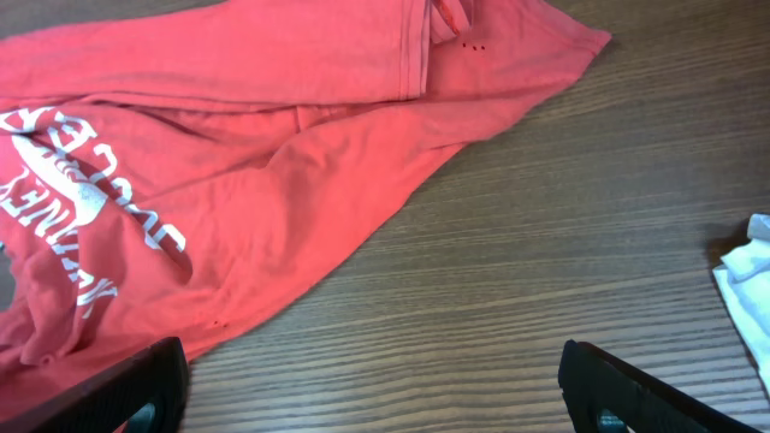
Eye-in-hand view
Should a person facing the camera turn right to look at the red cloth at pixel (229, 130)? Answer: yes
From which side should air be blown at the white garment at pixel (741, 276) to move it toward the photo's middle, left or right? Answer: right
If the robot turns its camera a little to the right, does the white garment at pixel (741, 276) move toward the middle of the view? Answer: yes
